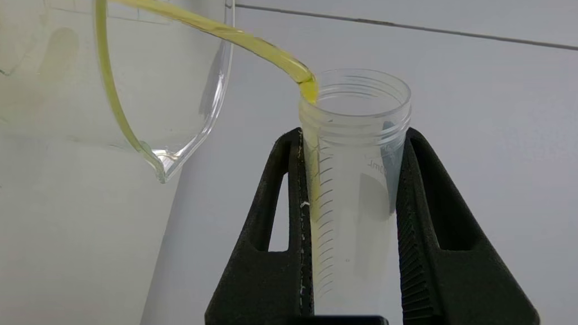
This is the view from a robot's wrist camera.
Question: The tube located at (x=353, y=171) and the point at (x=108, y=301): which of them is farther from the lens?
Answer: point at (x=108, y=301)

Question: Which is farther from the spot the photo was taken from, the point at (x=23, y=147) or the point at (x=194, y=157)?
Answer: point at (x=194, y=157)

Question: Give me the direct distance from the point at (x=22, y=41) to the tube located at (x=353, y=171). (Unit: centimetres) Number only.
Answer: 16.3

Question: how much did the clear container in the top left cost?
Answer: i can't tell its price from the photo.

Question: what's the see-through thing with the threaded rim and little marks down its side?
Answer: it's a clear plastic tube with measuring marks.

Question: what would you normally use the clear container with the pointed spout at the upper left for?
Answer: holding and pouring liquids

